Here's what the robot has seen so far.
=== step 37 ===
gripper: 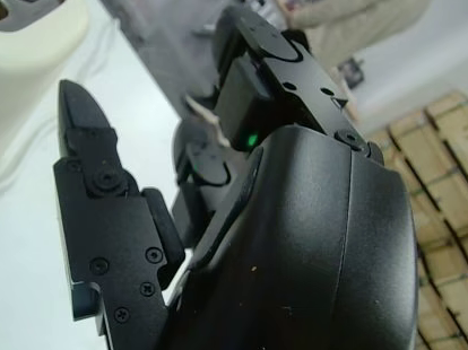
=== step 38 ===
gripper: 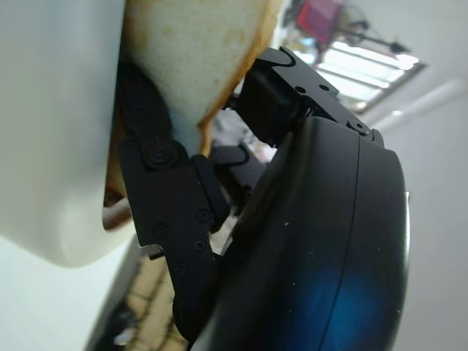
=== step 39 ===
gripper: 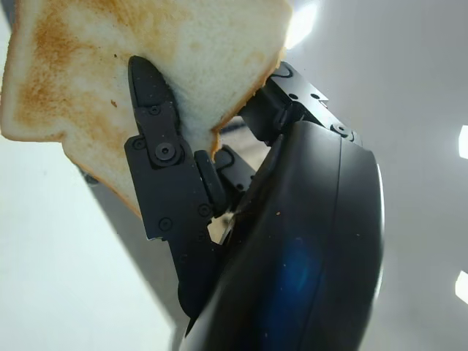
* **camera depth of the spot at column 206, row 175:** 8.3 cm
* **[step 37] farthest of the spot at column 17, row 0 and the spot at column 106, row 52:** The spot at column 106, row 52
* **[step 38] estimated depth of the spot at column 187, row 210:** 7.5 cm
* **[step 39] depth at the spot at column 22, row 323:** 29.7 cm
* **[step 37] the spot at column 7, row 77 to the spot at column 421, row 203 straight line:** 261.1 cm
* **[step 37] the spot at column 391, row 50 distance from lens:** 290.1 cm
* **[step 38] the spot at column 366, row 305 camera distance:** 5.3 cm
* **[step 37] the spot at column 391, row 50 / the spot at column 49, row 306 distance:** 314.8 cm
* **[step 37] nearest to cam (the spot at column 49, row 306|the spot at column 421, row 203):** The spot at column 49, row 306
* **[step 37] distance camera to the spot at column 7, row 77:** 12.8 cm
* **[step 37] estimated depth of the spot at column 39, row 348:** 20.8 cm
